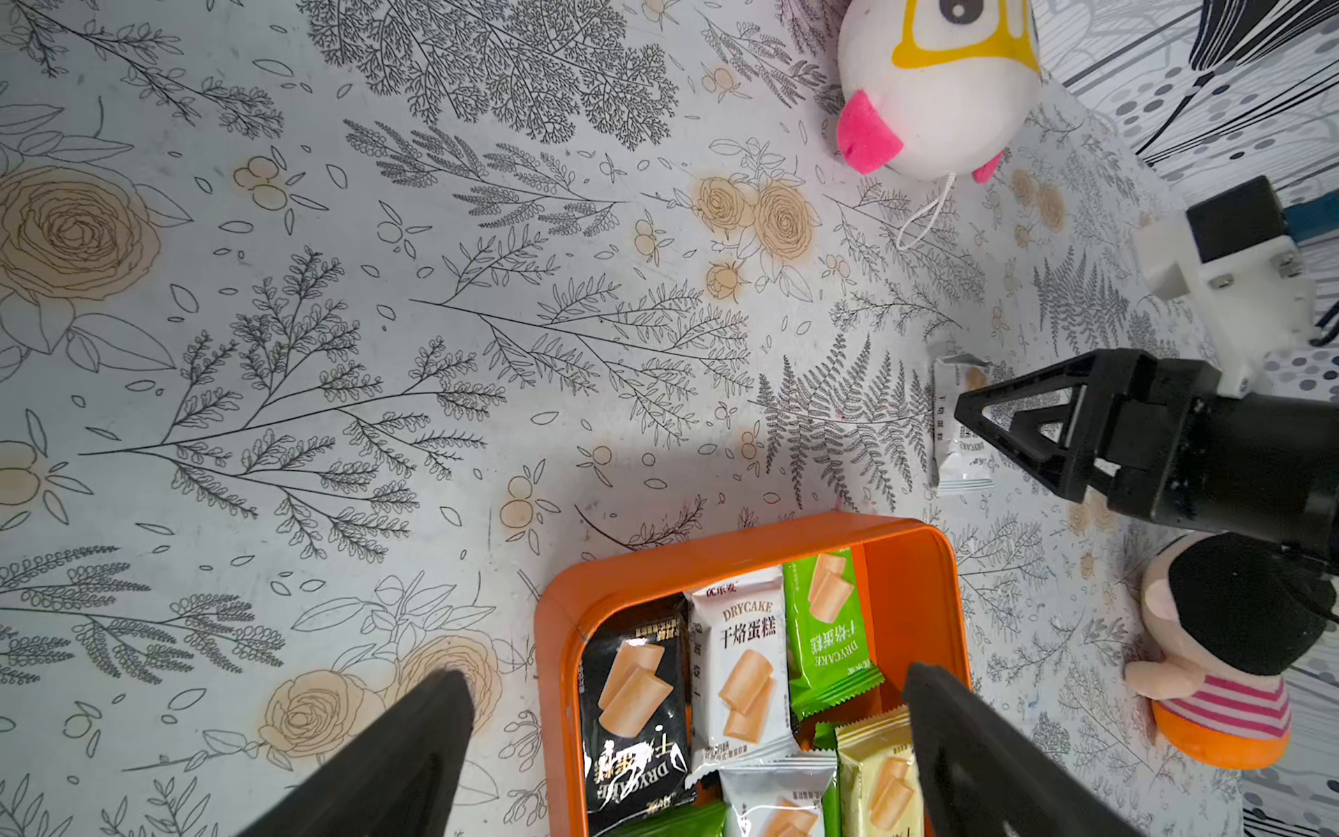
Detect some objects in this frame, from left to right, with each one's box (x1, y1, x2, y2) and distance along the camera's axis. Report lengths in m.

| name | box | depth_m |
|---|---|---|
| black snack packet | [578, 596, 696, 837] | 0.175 |
| white snack packet | [686, 566, 799, 785] | 0.191 |
| white snack packet | [720, 751, 838, 837] | 0.195 |
| green snack packet | [782, 549, 884, 720] | 0.234 |
| green snack packet | [812, 722, 842, 837] | 0.232 |
| yellow snack packet | [836, 707, 925, 837] | 0.223 |
| white plush toy | [837, 0, 1041, 183] | 0.240 |

